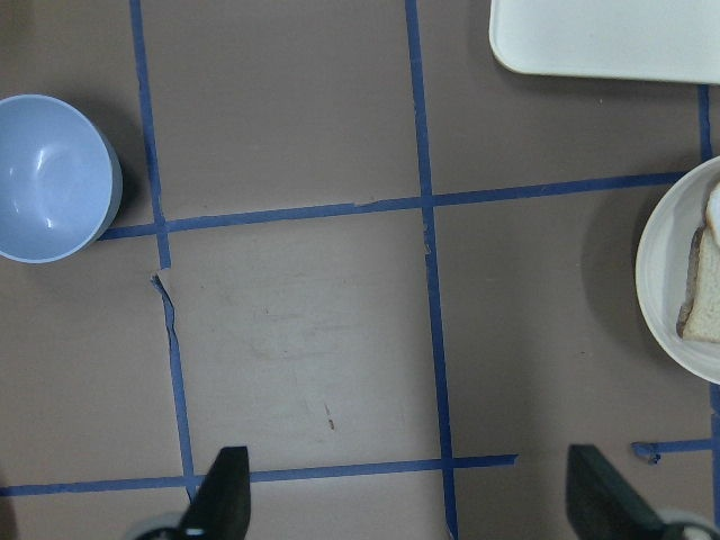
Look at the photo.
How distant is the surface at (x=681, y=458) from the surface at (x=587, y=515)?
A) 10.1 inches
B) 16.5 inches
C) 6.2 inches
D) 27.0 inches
B
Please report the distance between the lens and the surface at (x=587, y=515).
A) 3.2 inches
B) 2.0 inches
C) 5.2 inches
C
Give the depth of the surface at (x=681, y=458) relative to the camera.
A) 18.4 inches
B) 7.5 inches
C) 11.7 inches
A
